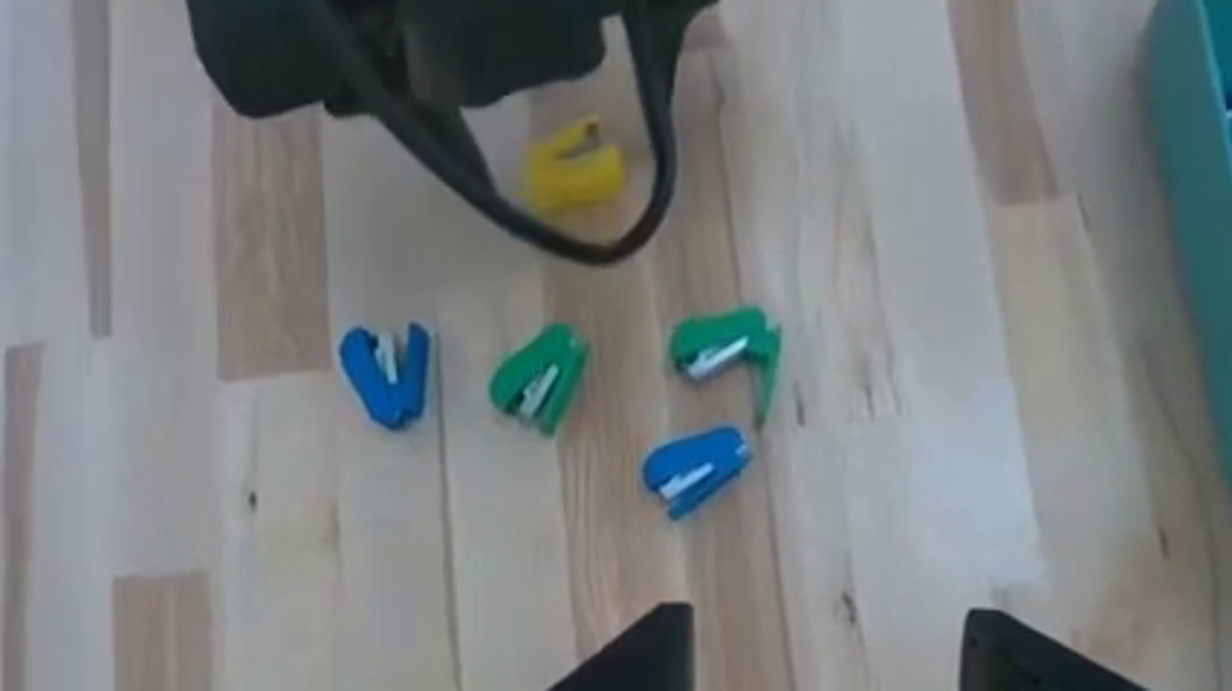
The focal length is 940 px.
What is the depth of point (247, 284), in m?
0.376
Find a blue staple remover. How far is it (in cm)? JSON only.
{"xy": [692, 466], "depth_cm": 34.0}
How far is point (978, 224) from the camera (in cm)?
36.7
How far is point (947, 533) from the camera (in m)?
0.348
